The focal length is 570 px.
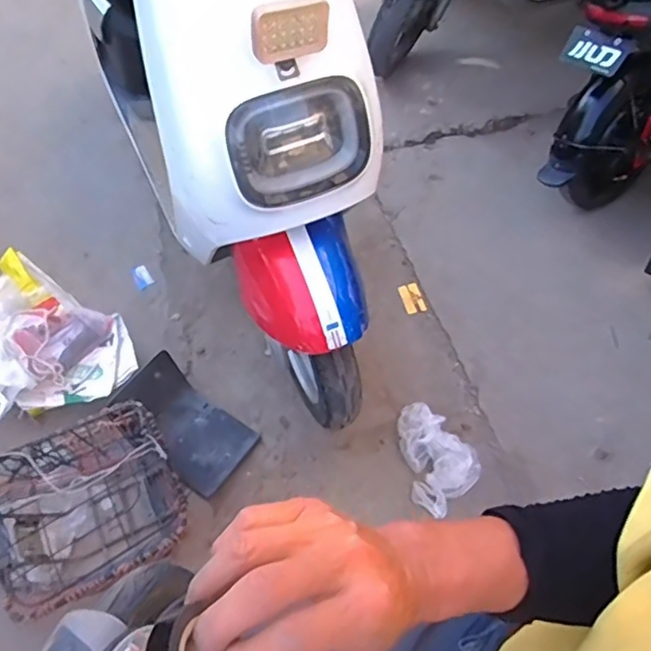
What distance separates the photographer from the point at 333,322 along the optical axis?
930 millimetres

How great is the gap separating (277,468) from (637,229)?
3.631 feet

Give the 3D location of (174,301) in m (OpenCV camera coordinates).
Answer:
(-0.382, -0.061, 1.448)

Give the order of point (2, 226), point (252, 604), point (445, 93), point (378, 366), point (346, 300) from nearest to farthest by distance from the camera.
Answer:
point (252, 604), point (346, 300), point (378, 366), point (2, 226), point (445, 93)

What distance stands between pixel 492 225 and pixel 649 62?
511mm

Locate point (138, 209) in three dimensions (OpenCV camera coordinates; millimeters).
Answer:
(-527, -326, 1605)

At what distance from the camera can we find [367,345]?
1363mm

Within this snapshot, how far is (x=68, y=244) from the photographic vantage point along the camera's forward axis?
1584 mm

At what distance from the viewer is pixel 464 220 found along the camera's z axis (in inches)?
61.98

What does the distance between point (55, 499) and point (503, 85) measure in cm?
176.7

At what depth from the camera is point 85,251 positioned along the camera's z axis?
1562 millimetres

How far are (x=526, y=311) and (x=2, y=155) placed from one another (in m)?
1.590

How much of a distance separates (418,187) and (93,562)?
3.994 ft

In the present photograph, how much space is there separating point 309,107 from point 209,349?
2.230 ft

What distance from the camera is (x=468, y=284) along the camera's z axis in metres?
1.461

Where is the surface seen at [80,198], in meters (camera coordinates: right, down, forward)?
(-0.711, -0.369, 1.658)

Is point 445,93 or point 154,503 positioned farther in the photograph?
point 445,93

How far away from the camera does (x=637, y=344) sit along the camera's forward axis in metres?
1.322

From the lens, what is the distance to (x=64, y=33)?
1845mm

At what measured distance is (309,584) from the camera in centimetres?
29.0

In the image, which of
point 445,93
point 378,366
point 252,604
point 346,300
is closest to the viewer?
point 252,604

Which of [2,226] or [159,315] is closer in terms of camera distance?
[159,315]

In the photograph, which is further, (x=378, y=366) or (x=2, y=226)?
(x=2, y=226)
